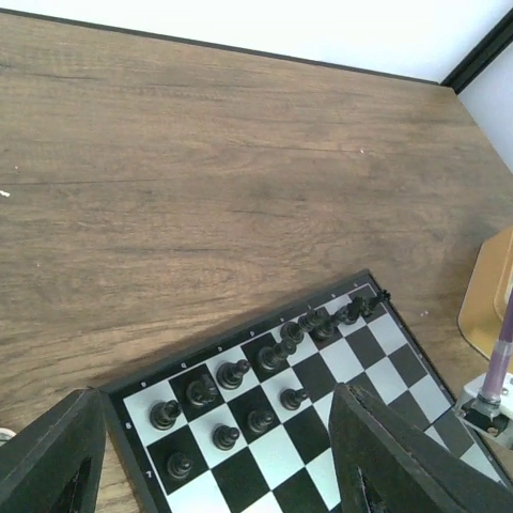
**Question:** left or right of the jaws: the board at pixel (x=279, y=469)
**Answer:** Right

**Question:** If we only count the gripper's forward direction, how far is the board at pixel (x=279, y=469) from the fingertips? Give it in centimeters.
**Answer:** 12.7 cm

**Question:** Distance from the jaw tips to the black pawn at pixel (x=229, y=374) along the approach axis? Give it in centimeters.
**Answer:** 15.9 cm

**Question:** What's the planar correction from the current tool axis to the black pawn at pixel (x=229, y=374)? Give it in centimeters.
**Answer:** Right by 0.9 cm and down by 12.3 cm

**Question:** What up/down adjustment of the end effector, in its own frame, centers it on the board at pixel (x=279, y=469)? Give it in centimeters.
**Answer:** Down by 17.8 cm

